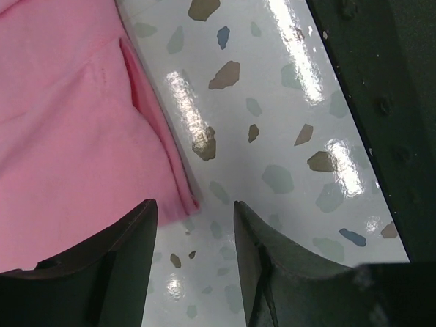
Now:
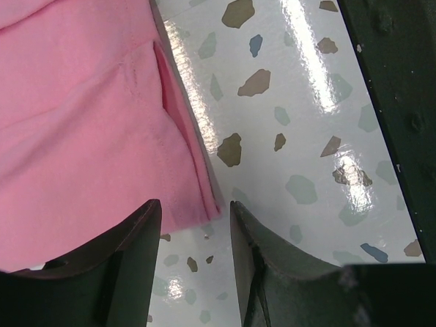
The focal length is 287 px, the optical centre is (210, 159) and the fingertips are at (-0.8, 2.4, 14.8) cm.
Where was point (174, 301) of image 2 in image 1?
[160, 298]
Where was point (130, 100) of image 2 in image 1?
[100, 99]
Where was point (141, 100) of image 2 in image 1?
[111, 99]
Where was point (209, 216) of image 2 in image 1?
[187, 211]
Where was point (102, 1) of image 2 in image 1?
[66, 0]
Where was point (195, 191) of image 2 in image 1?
[172, 187]
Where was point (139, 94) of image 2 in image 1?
[109, 93]
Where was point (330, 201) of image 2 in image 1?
[306, 189]
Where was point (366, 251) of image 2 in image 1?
[344, 236]
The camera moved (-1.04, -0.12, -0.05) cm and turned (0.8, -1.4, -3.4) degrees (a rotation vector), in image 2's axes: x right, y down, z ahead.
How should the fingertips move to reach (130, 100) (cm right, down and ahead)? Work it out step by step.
Same point in image 1: (100, 99)
Lens distortion: small
Corrected for the turn = (100, 99) rotated by (-0.8, 1.4, 3.4) degrees = (112, 98)
Shift in x = 112 - 130 = -18 px
Pixels from centre = 112 - 210 = -98 px
Depth = (focal length × move right - pixels from centre × move ahead) / shift = (287 × (-1.04) - (-98) × (-0.05)) / (-18) = (-298.48 - 4.9) / (-18) = -303.38 / (-18) = 16.9 cm
Right of the camera = (x - centre x) × depth / focal length = (130 - 210) × 16.9 / 287 = -4.7 cm
Down from the camera = (y - centre y) × depth / focal length = (100 - 159) × 16.9 / 287 = -3.5 cm
From the fingertips = (right, down, depth) - fingertips = (-4.7, -3.5, 16.9) - (-0.8, 2.4, 14.8) = (-3.9, -5.9, 2.1) cm
Would closing now pinch that exact spot? no
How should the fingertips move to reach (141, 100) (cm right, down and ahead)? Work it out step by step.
Same point in image 1: (111, 99)
Lens distortion: small
Corrected for the turn = (111, 99) rotated by (-0.8, 1.4, 3.4) degrees = (123, 98)
Shift in x = 123 - 141 = -18 px
Pixels from centre = 123 - 210 = -87 px
Depth = (focal length × move right - pixels from centre × move ahead) / shift = (287 × (-1.04) - (-87) × (-0.05)) / (-18) = (-298.48 - 4.35) / (-18) = -302.83 / (-18) = 16.8 cm
Right of the camera = (x - centre x) × depth / focal length = (141 - 210) × 16.8 / 287 = -4.0 cm
Down from the camera = (y - centre y) × depth / focal length = (100 - 159) × 16.8 / 287 = -3.5 cm
From the fingertips = (right, down, depth) - fingertips = (-4.0, -3.5, 16.8) - (-0.8, 2.4, 14.8) = (-3.2, -5.9, 2.0) cm
Would closing now pinch that exact spot? no
